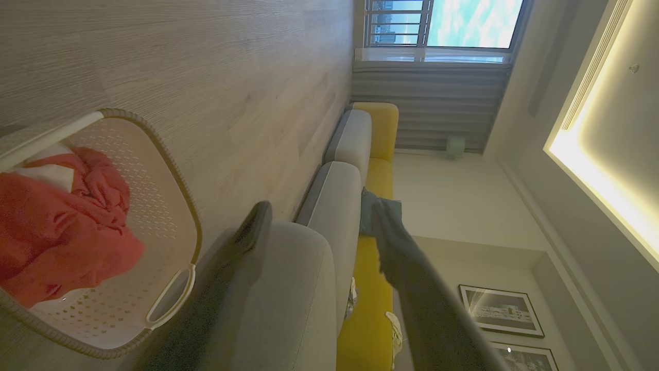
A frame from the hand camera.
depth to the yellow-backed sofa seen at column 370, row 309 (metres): 1.54
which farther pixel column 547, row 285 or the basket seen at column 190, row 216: pixel column 547, row 285
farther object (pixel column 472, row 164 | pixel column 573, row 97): pixel column 472, row 164
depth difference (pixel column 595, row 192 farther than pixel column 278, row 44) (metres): 1.03
